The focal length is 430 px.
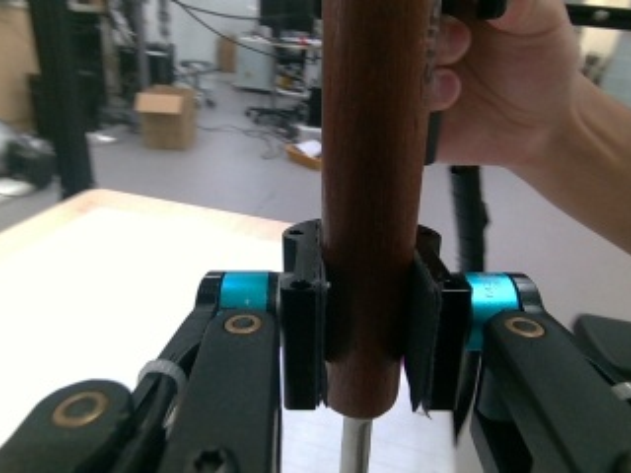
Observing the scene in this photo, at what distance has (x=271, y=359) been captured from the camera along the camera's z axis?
6.3 cm

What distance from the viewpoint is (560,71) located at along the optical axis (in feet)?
0.567

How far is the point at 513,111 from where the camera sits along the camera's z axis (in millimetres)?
185

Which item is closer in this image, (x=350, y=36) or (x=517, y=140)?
(x=350, y=36)

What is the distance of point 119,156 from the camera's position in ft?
8.889

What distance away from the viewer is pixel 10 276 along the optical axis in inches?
18.34

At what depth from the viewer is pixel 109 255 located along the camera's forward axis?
52.5 centimetres

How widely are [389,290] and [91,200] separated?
70.5 cm

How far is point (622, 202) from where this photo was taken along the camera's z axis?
22.0cm

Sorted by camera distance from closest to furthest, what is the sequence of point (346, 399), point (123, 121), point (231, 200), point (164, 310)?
1. point (346, 399)
2. point (164, 310)
3. point (231, 200)
4. point (123, 121)

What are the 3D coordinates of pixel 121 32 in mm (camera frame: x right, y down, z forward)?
(-1490, -1566, 3261)

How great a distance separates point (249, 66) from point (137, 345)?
16.876ft

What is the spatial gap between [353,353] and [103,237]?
1.811ft

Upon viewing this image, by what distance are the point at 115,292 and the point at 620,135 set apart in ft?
1.503

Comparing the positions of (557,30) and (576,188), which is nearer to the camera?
(557,30)

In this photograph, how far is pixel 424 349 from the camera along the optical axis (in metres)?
0.081

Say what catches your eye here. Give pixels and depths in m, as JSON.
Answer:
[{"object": "handle", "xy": [371, 198], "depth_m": 0.080}]

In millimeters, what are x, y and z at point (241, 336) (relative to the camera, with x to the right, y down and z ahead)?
(-12, 16, 68)
